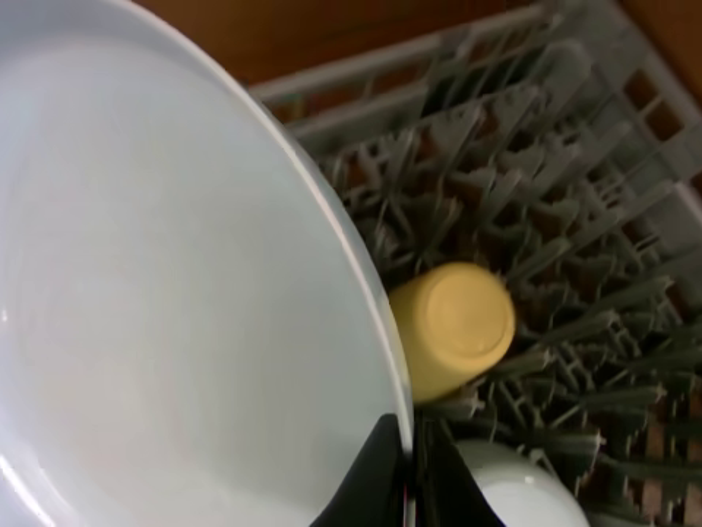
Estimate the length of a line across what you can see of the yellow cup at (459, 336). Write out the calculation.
Actual size: about 6.1 cm
Opposite edges: (442, 266), (470, 381)
Size in the image = sqrt((470 - 442)^2 + (381 - 266)^2) = 118 px
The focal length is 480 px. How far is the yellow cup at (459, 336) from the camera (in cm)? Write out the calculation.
Distance from the camera = focal length * actual size / size in the image = 480 * 6.1 / 118 = 24.8 cm
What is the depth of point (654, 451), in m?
0.359
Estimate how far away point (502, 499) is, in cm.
23.9
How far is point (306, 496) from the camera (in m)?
0.116
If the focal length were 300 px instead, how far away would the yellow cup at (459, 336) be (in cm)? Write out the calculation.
Distance from the camera = focal length * actual size / size in the image = 300 * 6.1 / 118 = 15.5 cm
